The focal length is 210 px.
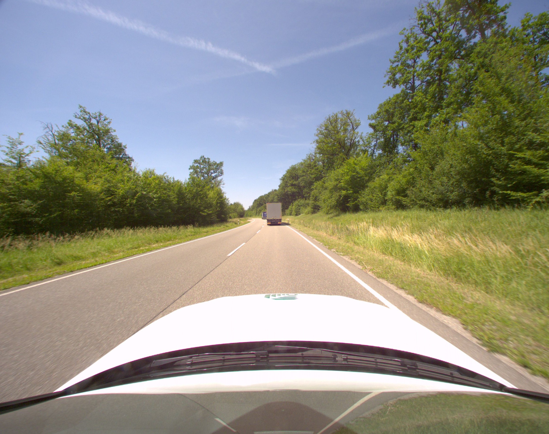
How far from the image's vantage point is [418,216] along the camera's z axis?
1198 centimetres

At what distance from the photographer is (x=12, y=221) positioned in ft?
38.1

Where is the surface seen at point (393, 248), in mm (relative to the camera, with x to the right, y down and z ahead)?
(4404, 1215, 7846)

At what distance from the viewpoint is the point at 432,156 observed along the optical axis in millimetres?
13122

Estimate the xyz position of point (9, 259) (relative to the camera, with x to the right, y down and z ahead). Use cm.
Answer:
(-901, 144, 688)

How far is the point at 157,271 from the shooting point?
5.86 metres

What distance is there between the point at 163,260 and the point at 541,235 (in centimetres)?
1171

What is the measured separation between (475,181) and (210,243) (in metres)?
14.3

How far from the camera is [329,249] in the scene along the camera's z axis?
9.28 m

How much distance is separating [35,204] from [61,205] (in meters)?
1.29

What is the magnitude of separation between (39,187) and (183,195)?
18.7m

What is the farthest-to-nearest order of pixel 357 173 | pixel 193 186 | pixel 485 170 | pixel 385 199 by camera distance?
pixel 193 186
pixel 357 173
pixel 385 199
pixel 485 170

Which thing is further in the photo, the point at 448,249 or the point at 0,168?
the point at 0,168

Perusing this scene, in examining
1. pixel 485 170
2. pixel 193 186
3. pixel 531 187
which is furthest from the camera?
pixel 193 186

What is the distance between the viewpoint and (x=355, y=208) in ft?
86.4

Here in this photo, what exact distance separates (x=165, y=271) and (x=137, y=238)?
9376mm

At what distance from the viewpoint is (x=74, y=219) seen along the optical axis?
623 inches

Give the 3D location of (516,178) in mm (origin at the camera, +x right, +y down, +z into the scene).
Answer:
(9082, -1411, 7835)

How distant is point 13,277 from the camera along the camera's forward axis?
20.2ft

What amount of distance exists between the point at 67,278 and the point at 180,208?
28023 millimetres

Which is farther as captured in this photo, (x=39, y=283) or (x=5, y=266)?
(x=5, y=266)

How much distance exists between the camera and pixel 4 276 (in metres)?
6.00

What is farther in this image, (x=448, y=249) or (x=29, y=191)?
(x=29, y=191)
